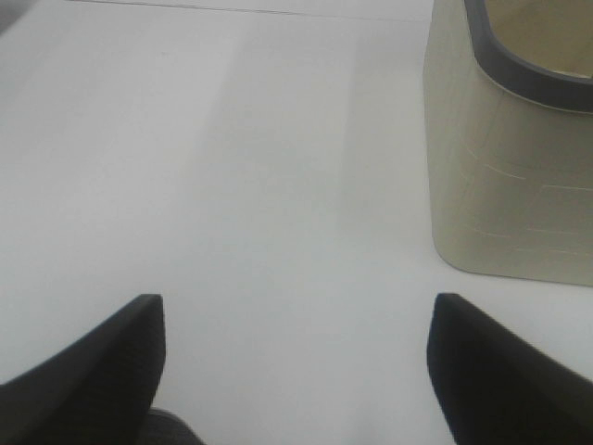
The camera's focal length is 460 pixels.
From where the picture was taken, the beige bin at x=510, y=167 is about 289 mm away.
As for point x=44, y=223 and point x=459, y=73, the farther away is point x=44, y=223.
The camera's distance to point x=586, y=305 comes out to 375 mm.
From where the picture was taken, point x=426, y=82 is about 523 mm away.
Of point x=132, y=105 and point x=81, y=195, the one with the larger depth is point x=132, y=105.
The direct distance between the beige bin at x=510, y=167 and point x=81, y=195 works out to 377 mm.
In camera coordinates, point x=395, y=87 has a depth of 556 mm.
